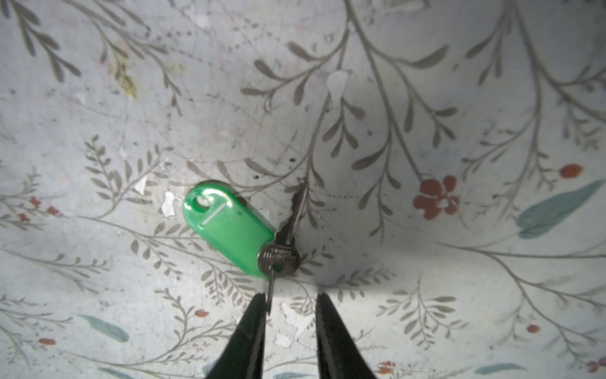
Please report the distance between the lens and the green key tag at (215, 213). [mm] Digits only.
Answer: 83
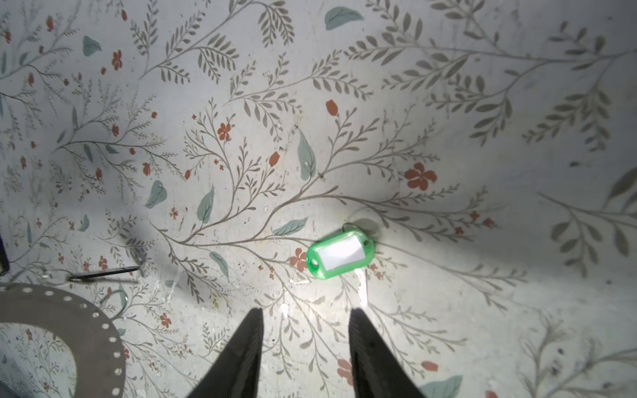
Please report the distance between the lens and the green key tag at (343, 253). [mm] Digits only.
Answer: 138
